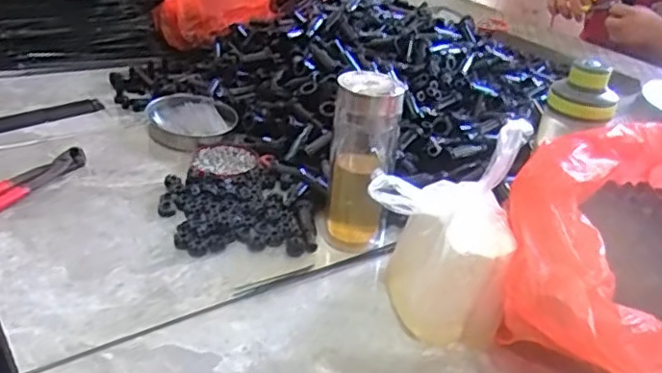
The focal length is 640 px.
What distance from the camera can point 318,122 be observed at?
32.90 inches

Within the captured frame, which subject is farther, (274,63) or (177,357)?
(274,63)

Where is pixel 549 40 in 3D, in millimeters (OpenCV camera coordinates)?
(481, -320, 1414)

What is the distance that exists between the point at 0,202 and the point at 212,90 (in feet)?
1.10

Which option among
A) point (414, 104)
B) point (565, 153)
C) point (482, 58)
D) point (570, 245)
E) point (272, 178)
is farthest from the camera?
point (482, 58)

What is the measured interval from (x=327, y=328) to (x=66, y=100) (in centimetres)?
56.5

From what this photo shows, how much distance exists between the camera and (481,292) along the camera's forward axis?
0.55 metres

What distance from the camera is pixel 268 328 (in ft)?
1.83

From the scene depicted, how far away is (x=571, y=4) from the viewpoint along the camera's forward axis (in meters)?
1.46

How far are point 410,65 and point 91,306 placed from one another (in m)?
0.58

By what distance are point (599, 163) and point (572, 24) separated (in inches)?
46.72

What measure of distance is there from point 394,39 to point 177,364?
2.094ft

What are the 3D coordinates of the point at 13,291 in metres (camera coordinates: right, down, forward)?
(-0.284, 0.095, 0.578)

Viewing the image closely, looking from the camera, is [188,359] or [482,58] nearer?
[188,359]

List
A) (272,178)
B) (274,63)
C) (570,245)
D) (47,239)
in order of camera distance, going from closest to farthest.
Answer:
(570,245) < (47,239) < (272,178) < (274,63)

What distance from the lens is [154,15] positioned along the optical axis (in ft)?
3.81

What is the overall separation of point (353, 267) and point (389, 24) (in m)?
0.52

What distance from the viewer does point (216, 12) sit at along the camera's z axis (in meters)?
1.07

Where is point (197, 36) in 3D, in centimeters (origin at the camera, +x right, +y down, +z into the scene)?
(-22.2, -25.0, 107.1)

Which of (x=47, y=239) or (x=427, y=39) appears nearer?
(x=47, y=239)

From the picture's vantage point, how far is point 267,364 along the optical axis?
52.5cm

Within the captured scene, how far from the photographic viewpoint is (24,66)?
3.342 feet

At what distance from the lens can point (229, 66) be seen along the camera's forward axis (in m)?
0.97
